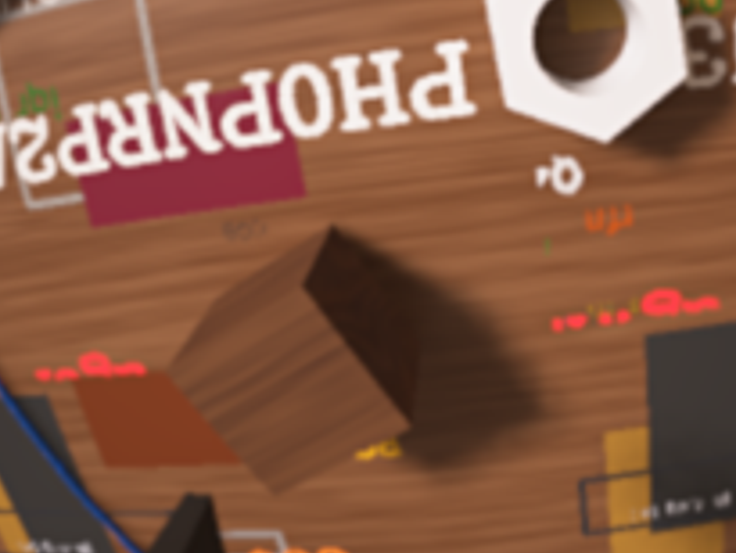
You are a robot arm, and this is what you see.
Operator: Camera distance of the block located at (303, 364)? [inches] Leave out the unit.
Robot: 6.5
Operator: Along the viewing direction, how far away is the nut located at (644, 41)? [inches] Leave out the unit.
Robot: 5.9
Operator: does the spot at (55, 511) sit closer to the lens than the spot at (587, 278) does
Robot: No.
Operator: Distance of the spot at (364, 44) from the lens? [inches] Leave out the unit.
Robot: 6.9
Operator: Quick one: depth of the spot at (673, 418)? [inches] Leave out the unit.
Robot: 8.0
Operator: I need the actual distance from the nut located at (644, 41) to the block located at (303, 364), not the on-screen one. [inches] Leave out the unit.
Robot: 3.9
